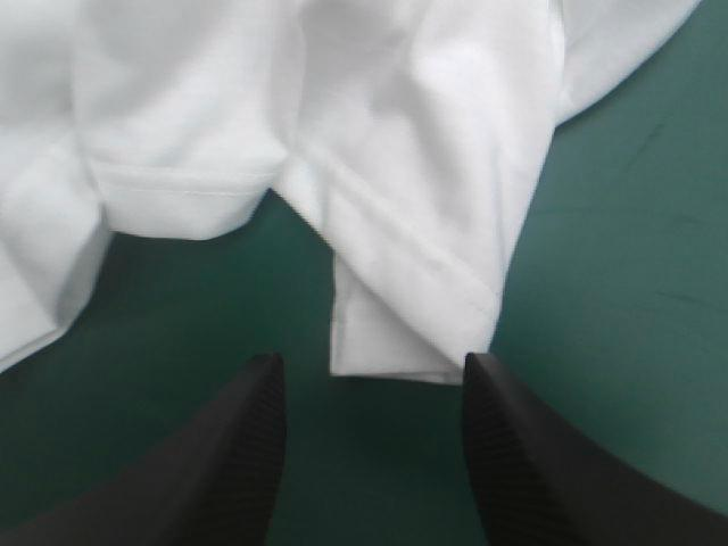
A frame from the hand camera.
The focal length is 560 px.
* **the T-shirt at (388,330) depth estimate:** 16.9 centimeters.
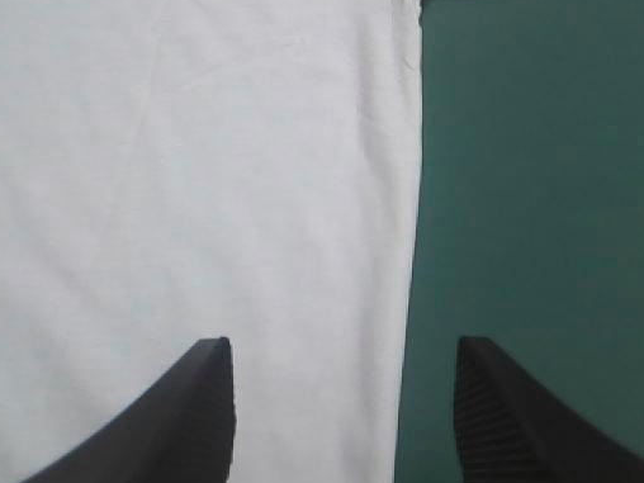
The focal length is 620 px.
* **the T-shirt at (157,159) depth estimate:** 33.4 centimeters.
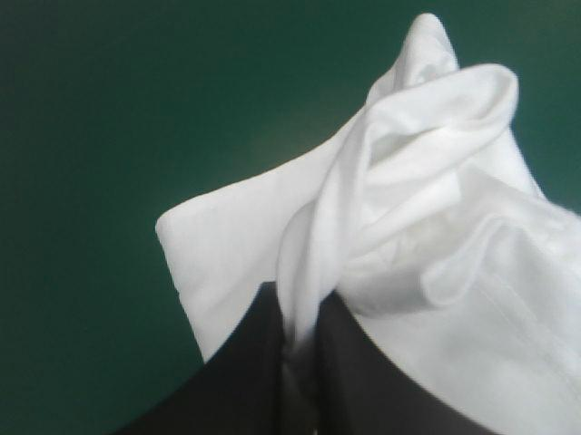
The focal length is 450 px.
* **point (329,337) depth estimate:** 8.9 centimeters.
